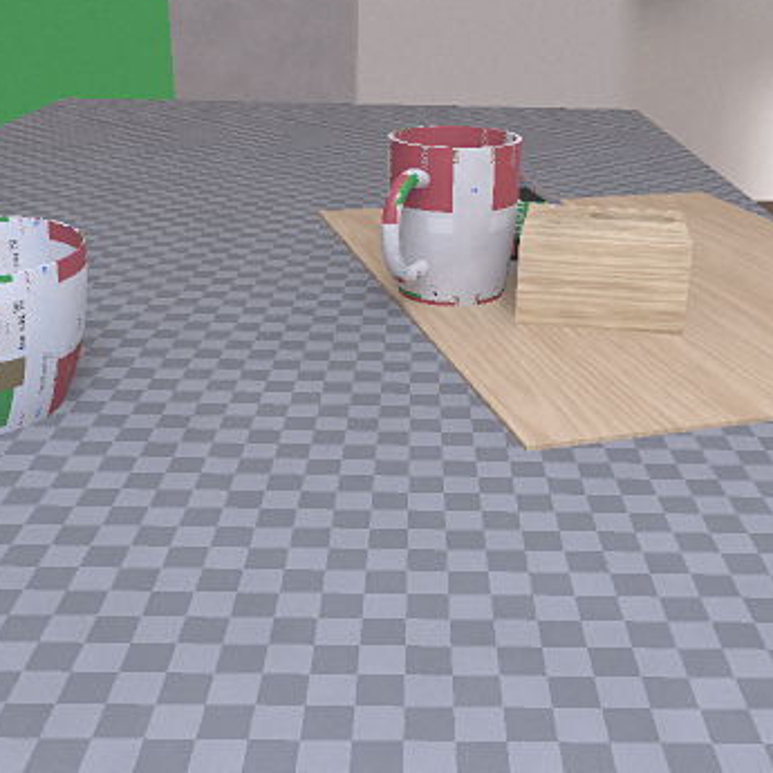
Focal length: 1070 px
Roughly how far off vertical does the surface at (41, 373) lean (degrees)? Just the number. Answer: 16
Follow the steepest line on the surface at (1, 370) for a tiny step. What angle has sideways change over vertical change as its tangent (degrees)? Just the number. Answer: 13
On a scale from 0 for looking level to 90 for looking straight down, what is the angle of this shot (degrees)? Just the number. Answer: 23
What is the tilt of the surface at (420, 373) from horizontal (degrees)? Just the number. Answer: 0
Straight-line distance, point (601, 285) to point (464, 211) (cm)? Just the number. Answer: 9
